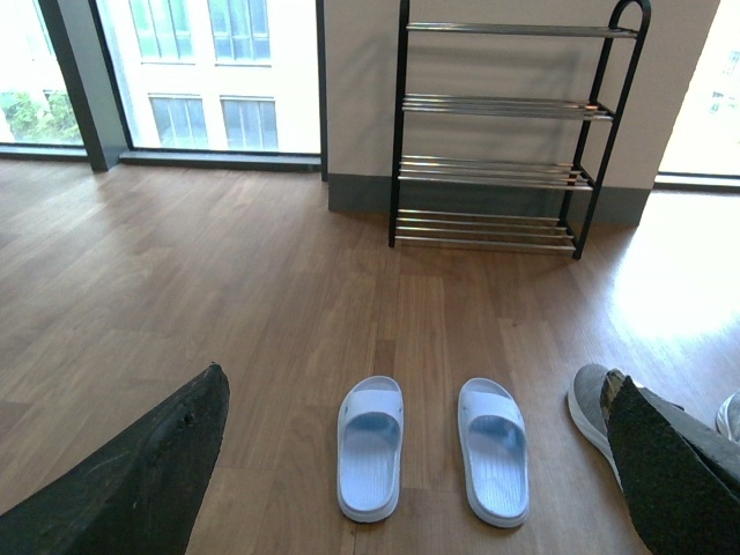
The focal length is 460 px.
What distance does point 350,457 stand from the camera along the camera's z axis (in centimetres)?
65.2

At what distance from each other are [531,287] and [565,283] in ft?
0.291

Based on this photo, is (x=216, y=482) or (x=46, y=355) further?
(x=46, y=355)

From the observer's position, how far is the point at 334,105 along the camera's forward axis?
1.230 m

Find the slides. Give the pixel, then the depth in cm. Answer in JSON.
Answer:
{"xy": [372, 444], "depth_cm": 67.1}

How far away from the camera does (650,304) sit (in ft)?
3.307

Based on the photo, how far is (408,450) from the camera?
2.305 feet

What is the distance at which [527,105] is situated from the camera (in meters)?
1.147

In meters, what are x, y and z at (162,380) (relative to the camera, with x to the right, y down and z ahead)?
(-0.363, 0.170, 0.806)

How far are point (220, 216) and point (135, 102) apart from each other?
86.9 cm

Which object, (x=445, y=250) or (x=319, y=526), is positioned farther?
(x=445, y=250)

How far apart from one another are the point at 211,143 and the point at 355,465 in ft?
5.481

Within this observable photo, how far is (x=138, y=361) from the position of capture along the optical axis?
0.849 m

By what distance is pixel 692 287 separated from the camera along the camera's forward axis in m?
1.067

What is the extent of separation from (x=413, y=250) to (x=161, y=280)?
2.046ft

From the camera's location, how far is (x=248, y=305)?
997 mm

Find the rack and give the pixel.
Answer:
(490,172)

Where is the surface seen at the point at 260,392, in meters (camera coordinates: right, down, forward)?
(-0.184, 0.184, 0.784)

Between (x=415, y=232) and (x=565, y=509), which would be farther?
(x=415, y=232)
